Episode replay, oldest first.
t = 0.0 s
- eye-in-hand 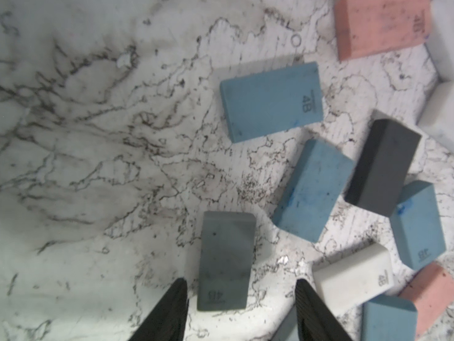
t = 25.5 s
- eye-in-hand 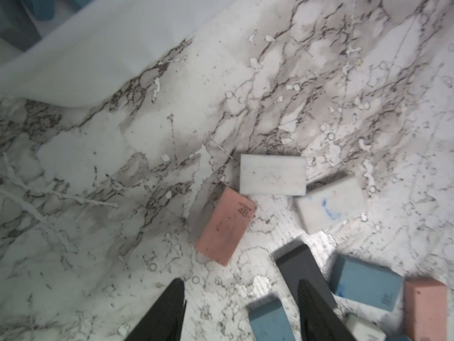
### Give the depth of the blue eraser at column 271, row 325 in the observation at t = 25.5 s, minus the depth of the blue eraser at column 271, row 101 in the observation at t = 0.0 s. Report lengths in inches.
1.9 inches

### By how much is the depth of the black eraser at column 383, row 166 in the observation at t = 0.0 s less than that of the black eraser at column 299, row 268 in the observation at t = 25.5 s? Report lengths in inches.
1.3 inches

